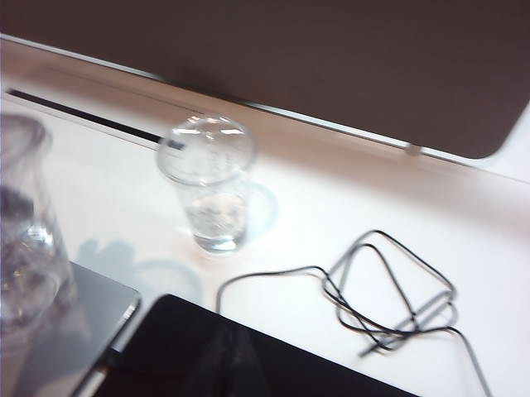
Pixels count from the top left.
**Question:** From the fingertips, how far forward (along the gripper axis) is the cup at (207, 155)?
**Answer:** 264 mm

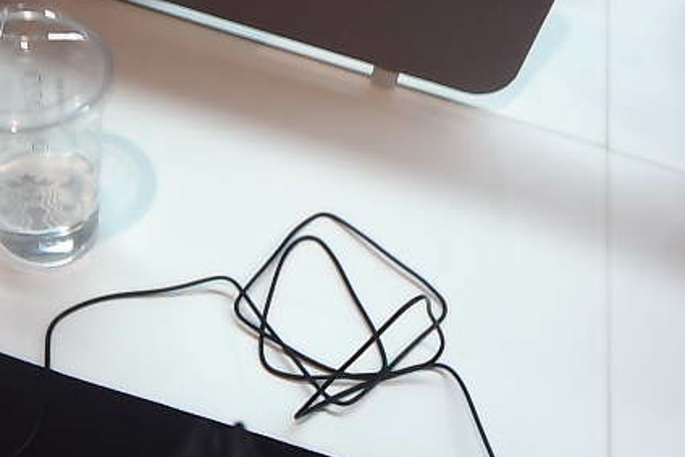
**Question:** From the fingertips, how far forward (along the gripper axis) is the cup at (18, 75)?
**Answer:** 296 mm

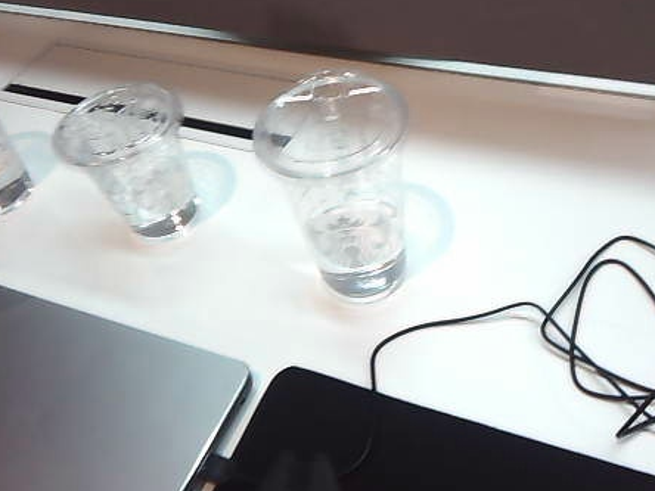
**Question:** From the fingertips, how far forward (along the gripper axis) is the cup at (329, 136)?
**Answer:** 308 mm

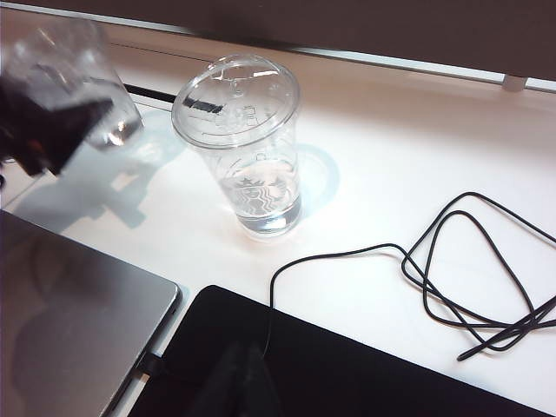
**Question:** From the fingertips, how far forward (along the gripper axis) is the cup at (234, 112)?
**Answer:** 217 mm

